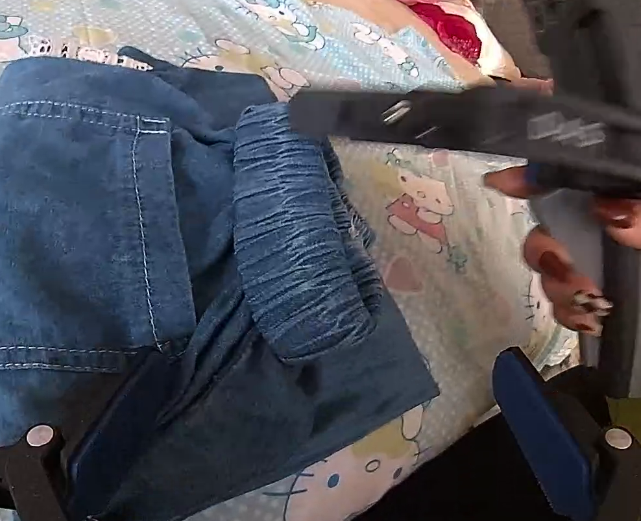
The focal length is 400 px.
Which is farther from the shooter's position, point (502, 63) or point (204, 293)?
point (502, 63)

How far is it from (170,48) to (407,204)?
21.1 cm

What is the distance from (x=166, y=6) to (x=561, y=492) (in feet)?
1.294

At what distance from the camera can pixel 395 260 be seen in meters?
0.237

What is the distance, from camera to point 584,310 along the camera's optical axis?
0.150m

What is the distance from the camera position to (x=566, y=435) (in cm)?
6.9

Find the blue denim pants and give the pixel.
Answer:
(148,246)

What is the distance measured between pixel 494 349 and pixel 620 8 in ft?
0.732

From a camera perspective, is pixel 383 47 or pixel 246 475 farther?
pixel 383 47

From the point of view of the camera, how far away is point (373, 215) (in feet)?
0.825

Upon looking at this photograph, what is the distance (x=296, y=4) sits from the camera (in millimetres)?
415

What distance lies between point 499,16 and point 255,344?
62.44 inches

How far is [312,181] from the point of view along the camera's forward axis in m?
0.148

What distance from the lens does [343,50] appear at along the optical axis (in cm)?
42.2

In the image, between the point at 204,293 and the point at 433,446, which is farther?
the point at 433,446

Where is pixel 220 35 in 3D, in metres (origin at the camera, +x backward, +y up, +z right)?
(-0.295, 0.191, -0.087)

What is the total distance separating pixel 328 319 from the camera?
141 millimetres

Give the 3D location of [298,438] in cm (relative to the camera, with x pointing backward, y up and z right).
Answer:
(-14.1, -6.8, -0.8)
